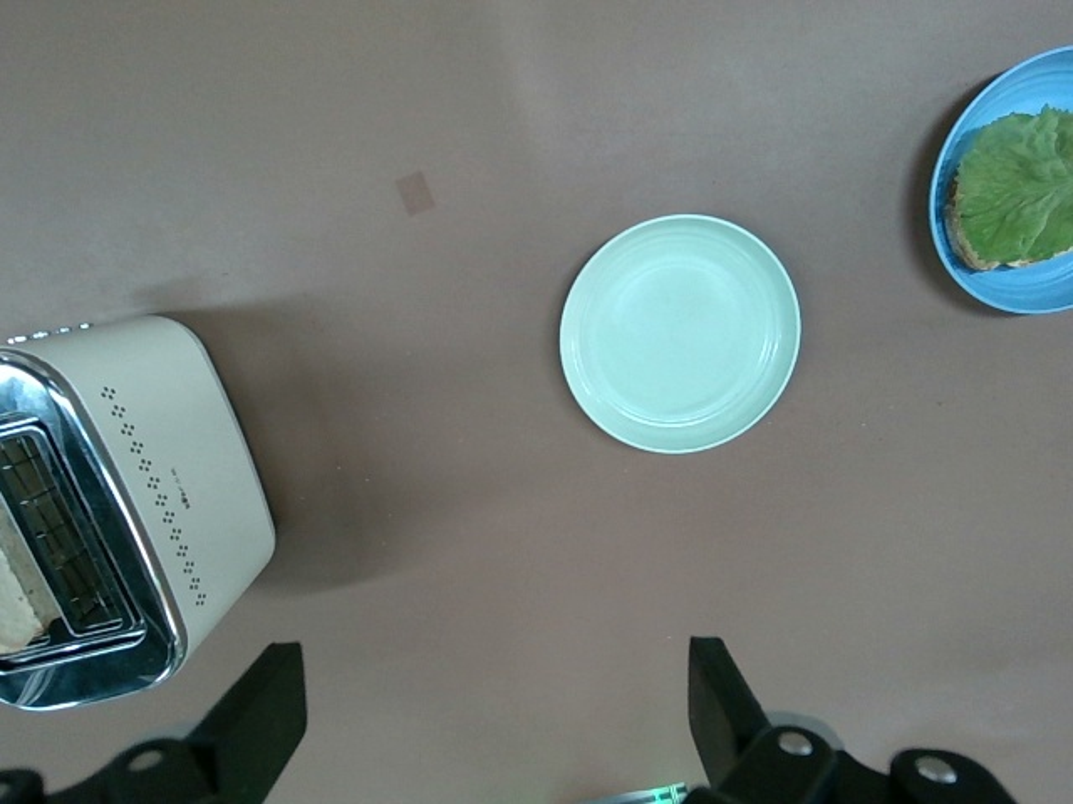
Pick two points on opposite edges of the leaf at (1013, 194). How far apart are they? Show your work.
True size ≈ 11.3 cm
Opposite edges: (1013, 114), (1013, 263)
Size in pixels = 263 - 114 = 149 px
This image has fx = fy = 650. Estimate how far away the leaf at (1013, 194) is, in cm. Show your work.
Distance from the camera = focal length * true size / size in pixels = 650 * 11.3 / 149 = 49.3 cm
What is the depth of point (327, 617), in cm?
63.4
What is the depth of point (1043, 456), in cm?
58.4
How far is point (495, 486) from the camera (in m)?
0.596
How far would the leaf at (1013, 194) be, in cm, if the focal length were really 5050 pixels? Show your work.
Distance from the camera = focal length * true size / size in pixels = 5050 * 11.3 / 149 = 383.0 cm
